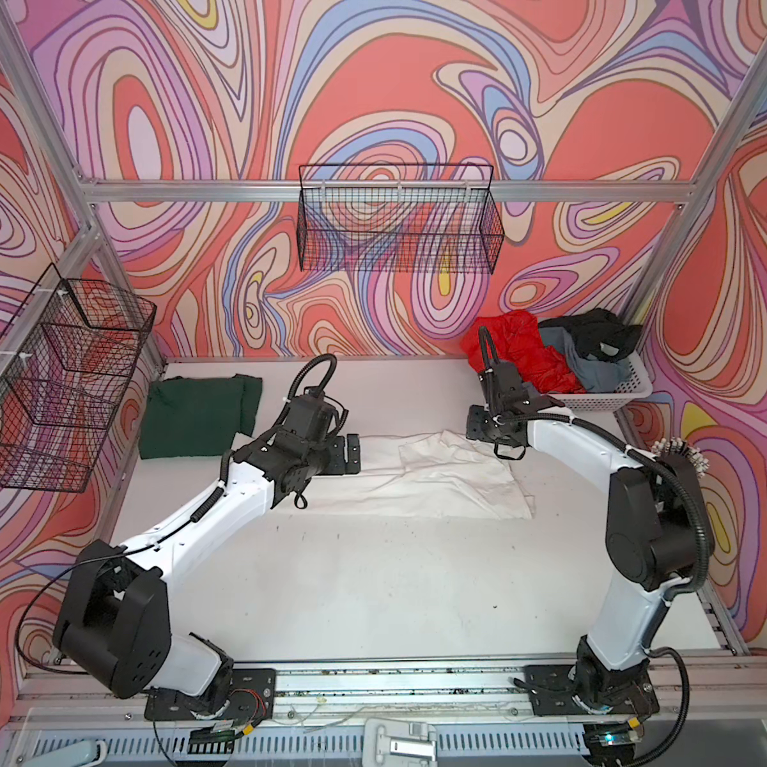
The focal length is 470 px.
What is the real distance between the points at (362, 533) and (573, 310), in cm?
77.9
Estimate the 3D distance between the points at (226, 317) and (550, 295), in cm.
81.4
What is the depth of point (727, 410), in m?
0.863
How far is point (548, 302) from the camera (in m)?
1.179
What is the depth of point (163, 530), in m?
0.477
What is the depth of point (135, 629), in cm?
41.3
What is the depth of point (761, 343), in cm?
78.8
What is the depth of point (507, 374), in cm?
77.6
